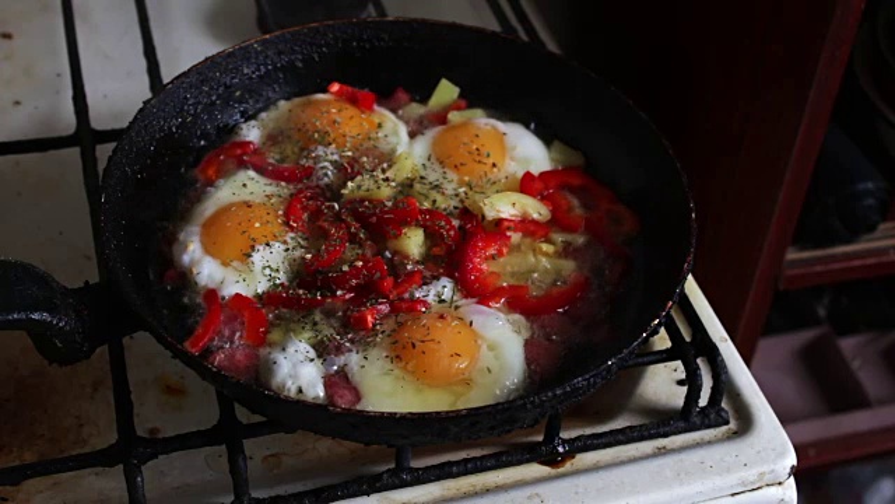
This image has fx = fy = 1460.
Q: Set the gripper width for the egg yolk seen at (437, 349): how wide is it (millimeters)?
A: 38 millimetres
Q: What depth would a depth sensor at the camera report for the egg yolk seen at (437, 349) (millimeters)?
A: 652 millimetres
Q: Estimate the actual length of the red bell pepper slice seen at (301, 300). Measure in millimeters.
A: 43 millimetres
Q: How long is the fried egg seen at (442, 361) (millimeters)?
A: 79 millimetres
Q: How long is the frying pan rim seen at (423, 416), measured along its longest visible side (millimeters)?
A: 252 millimetres
